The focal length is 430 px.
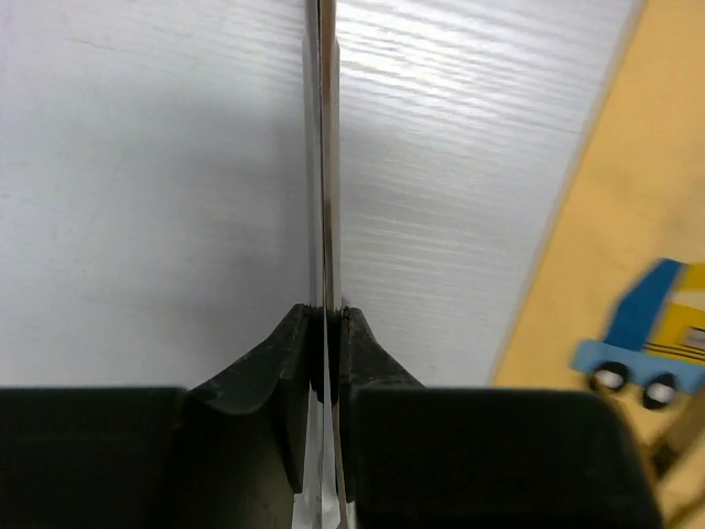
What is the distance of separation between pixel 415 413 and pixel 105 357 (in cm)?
15.9

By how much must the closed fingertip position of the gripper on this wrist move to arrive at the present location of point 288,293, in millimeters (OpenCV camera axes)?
(-15, -8, 5)

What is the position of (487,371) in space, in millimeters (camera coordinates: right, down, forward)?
(56, 40, 168)

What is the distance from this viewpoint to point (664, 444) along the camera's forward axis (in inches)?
7.19

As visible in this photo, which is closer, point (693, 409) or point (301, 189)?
point (301, 189)

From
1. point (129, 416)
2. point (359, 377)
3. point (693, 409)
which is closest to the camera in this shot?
point (129, 416)

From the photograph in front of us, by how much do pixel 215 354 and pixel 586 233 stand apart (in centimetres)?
14.1

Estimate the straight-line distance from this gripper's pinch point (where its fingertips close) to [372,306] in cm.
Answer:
1.8

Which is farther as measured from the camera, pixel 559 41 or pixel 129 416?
pixel 559 41

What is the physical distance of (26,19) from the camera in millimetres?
123

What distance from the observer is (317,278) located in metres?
0.15

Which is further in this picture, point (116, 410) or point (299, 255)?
point (299, 255)

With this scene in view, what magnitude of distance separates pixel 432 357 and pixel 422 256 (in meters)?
0.04

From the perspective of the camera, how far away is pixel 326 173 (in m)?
0.14

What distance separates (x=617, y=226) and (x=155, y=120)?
0.519 ft

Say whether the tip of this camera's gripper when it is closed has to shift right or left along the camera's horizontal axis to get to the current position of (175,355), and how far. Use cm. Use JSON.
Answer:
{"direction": "left", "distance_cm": 5.8}

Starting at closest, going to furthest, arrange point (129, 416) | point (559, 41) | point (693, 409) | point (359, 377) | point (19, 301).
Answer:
point (129, 416) < point (359, 377) < point (559, 41) < point (19, 301) < point (693, 409)

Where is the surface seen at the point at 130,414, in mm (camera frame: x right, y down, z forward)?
(-16, 11, 33)

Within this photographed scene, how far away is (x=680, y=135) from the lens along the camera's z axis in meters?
0.14

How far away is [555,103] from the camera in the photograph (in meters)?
0.14

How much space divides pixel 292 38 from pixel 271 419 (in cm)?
11.0

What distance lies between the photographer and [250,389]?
0.259ft

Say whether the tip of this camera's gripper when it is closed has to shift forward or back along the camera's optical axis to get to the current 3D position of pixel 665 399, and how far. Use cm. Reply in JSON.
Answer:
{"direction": "forward", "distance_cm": 2.6}

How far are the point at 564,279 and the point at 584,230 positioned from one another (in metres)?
0.02

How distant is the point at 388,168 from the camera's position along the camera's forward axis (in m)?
0.14

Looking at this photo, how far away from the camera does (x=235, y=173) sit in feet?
0.46

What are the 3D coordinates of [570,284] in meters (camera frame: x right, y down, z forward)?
(0.083, 0.006, 0.157)
